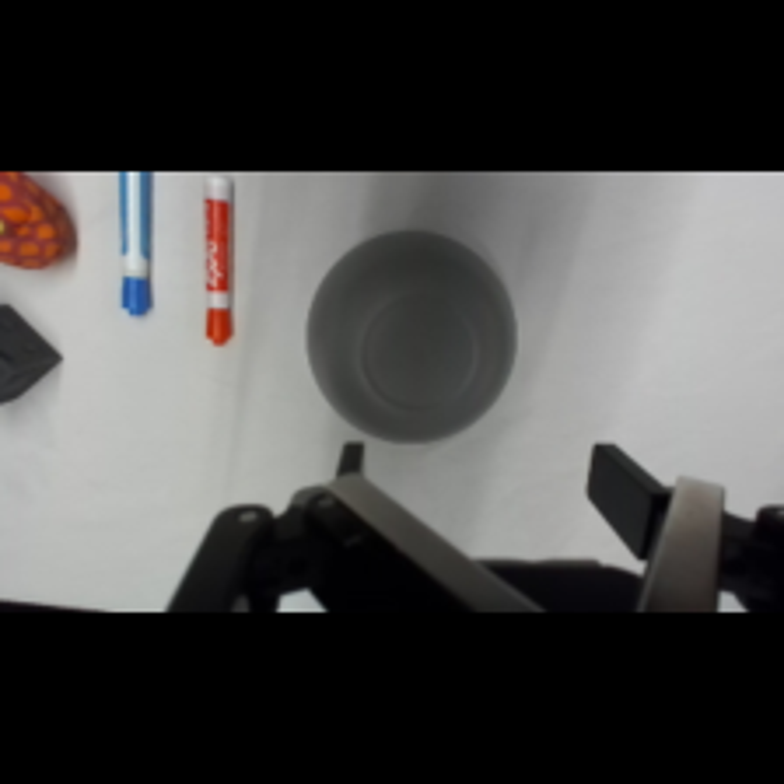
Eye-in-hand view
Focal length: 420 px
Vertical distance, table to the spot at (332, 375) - 2 inches
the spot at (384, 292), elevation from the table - 2 inches
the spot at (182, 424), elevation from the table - 0 inches
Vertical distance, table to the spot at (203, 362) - 0 inches
